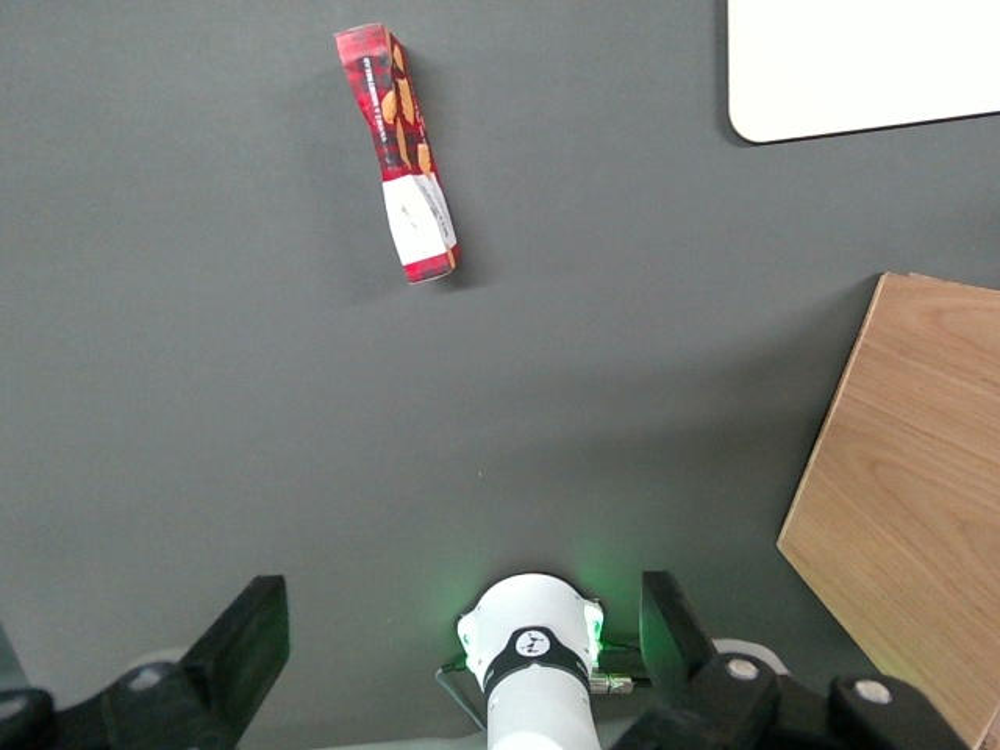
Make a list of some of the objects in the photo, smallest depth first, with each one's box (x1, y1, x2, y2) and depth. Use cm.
red snack packet: [334, 25, 459, 283]; 49.3 cm
white rectangular board: [727, 0, 1000, 142]; 58.4 cm

